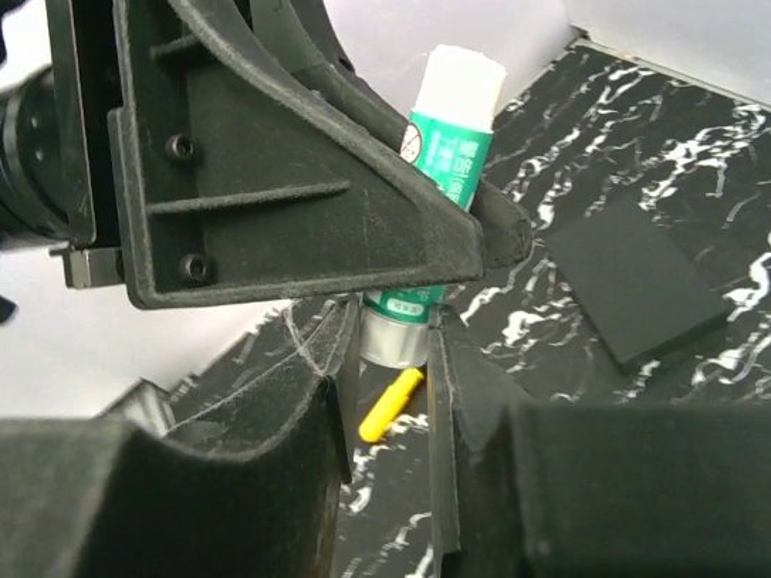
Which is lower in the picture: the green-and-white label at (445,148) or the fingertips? The fingertips.
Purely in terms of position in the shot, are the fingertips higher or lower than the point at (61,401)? Higher.
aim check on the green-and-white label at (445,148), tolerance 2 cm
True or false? False.
